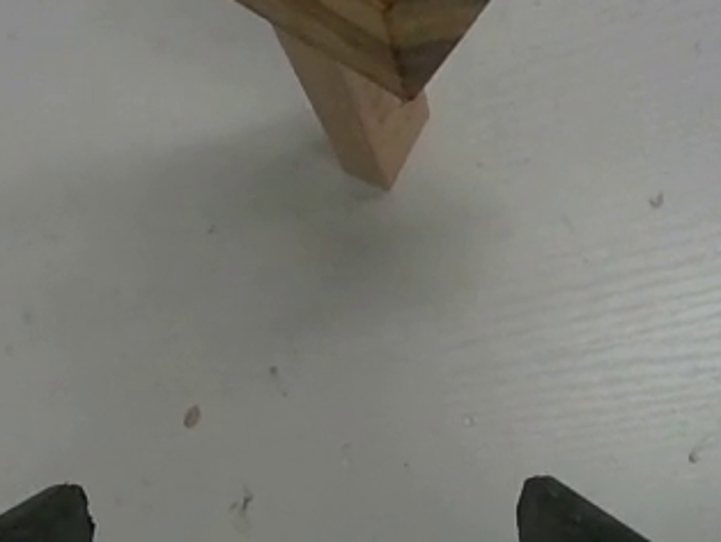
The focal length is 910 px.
Q1. Give a pixel on a thin upright tan block, and its distance along the optical axis in centimetres. (Use "NOT_FOUND" if it's out of view.)
A1. <368, 115>, 21.0 cm

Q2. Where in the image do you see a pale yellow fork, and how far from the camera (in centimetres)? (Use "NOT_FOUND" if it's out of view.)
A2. NOT_FOUND

